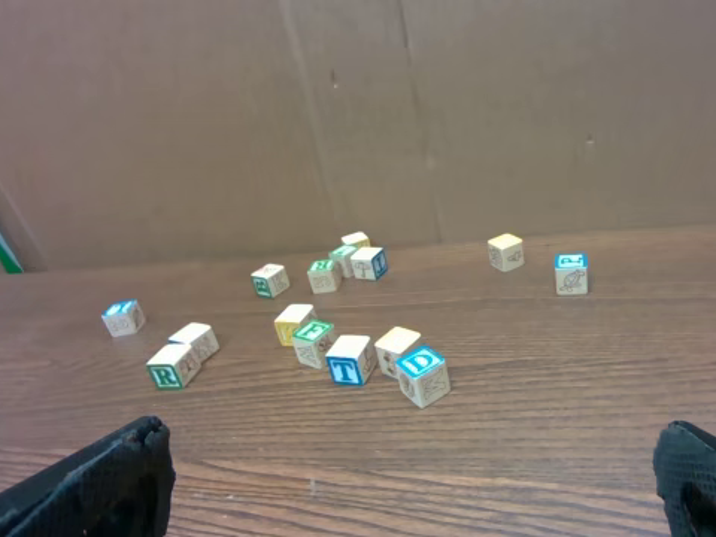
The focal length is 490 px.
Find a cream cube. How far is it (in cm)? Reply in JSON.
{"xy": [397, 342], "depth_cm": 40.5}
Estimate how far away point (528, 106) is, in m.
0.555
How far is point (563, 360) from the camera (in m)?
0.394
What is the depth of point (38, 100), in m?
0.746
